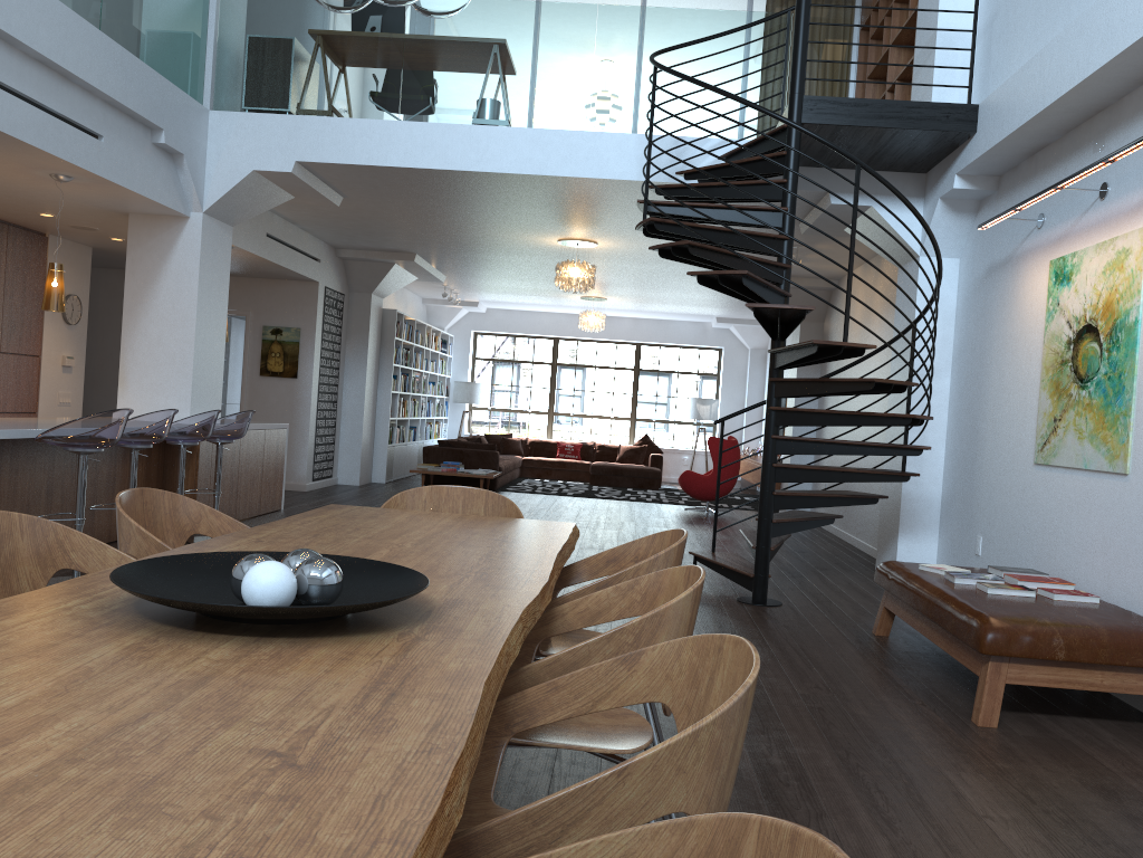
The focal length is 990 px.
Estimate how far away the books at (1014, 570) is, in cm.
537.5
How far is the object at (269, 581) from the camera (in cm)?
183.6
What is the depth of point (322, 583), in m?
1.858
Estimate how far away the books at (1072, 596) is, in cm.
472.6
